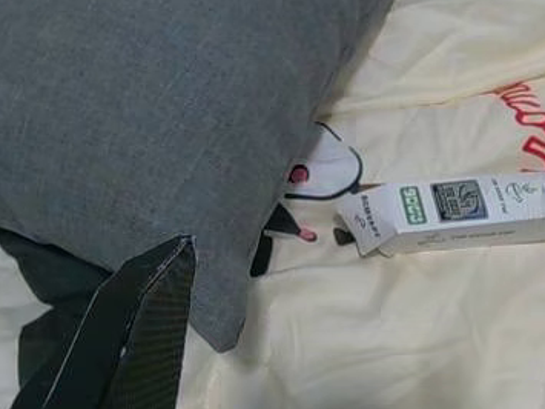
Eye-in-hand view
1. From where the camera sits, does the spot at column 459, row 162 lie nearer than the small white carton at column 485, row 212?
no
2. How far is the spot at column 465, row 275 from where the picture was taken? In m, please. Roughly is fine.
~0.32 m
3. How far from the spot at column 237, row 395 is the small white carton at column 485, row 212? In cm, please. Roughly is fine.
~15 cm
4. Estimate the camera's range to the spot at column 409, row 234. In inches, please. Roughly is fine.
~12 in
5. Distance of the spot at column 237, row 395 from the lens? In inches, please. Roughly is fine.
~12 in
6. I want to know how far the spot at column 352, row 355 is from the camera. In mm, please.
~301 mm
